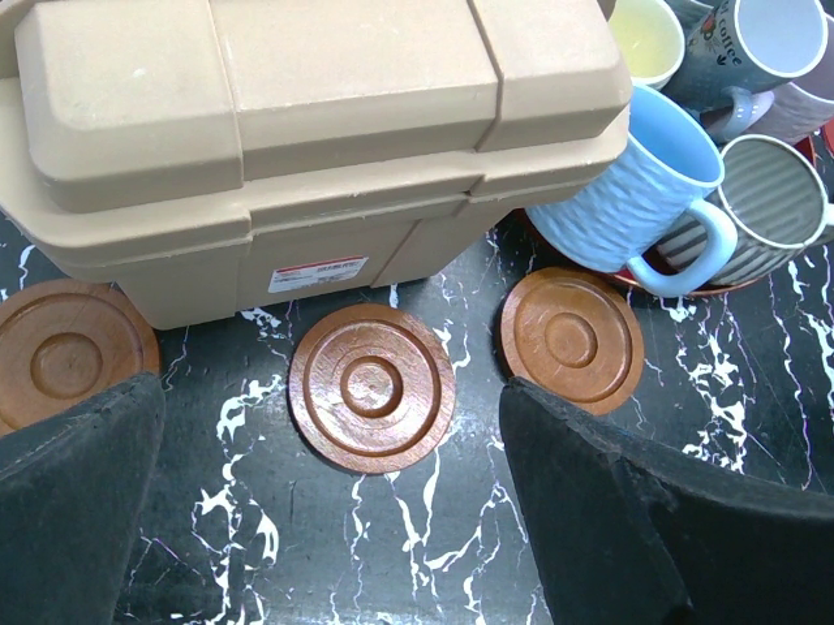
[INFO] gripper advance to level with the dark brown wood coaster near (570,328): 16.9 cm
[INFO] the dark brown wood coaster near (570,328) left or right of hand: Right
